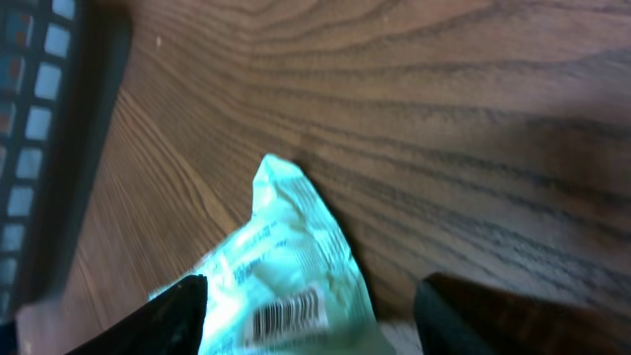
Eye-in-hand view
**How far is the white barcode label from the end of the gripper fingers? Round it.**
1cm

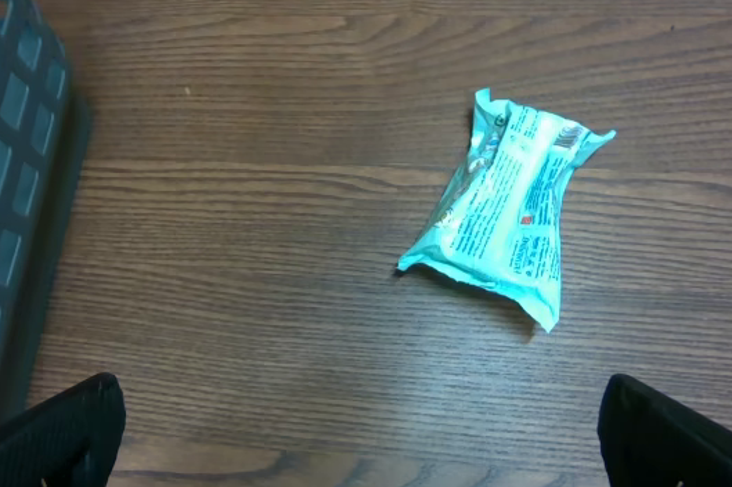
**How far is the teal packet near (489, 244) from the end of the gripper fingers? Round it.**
14cm

